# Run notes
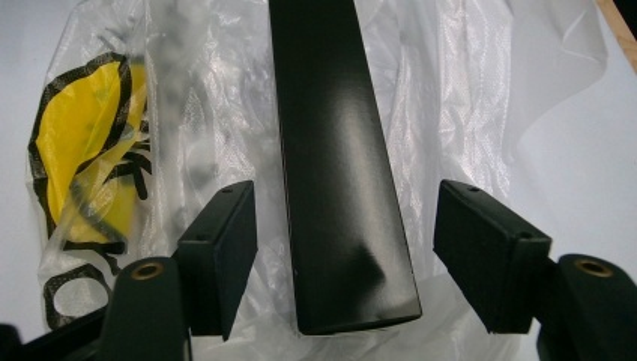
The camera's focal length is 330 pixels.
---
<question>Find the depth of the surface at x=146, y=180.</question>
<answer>16.5 centimetres.</answer>
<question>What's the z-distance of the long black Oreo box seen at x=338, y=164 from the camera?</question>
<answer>14.1 centimetres.</answer>
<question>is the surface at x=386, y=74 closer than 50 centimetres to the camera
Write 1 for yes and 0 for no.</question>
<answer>1</answer>
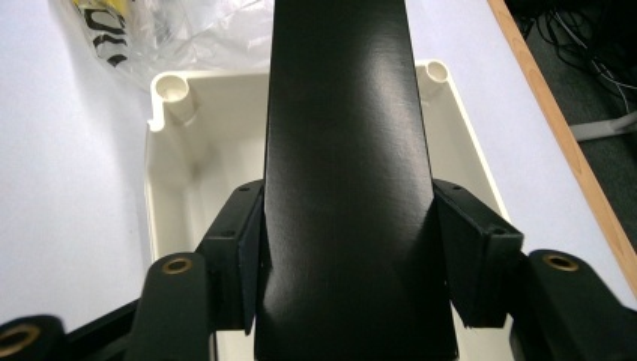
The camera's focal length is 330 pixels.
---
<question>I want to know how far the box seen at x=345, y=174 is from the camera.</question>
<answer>9.2 centimetres.</answer>
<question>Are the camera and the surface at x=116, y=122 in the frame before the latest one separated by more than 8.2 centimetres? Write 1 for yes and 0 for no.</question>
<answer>1</answer>
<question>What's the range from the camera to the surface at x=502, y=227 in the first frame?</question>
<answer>7.1 centimetres.</answer>
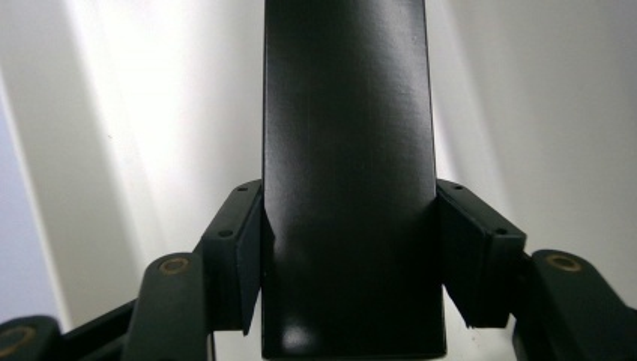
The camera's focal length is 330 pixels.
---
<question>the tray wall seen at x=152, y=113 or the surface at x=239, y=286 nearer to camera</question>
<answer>The surface at x=239, y=286.</answer>
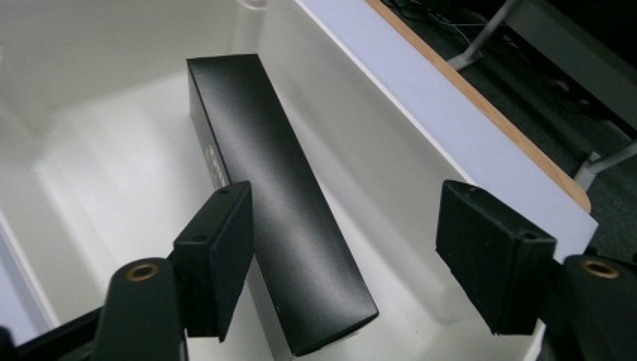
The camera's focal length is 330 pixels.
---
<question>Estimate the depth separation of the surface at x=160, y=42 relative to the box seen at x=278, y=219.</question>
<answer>6.2 centimetres.</answer>
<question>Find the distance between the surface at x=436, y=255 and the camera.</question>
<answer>23.4 centimetres.</answer>
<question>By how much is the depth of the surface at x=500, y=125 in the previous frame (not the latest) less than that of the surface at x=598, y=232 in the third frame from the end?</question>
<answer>16.3 centimetres.</answer>
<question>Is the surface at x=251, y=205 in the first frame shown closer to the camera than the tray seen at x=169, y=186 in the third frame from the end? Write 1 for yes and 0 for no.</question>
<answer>1</answer>
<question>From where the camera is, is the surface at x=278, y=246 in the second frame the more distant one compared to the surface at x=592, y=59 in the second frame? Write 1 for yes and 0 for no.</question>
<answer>0</answer>
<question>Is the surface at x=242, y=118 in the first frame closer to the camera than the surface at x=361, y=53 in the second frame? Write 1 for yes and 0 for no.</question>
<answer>0</answer>
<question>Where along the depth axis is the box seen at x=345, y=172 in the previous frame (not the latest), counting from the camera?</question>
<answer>8.9 centimetres.</answer>
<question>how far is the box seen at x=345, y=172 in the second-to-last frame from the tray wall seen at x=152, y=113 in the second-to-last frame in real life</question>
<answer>10.3 centimetres.</answer>
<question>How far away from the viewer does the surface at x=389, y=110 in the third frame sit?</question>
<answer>9.1 centimetres.</answer>
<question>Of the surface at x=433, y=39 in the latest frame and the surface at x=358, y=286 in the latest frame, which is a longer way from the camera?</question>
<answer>The surface at x=433, y=39 in the latest frame.</answer>
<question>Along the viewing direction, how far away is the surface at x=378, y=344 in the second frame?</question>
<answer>7.7 centimetres.</answer>
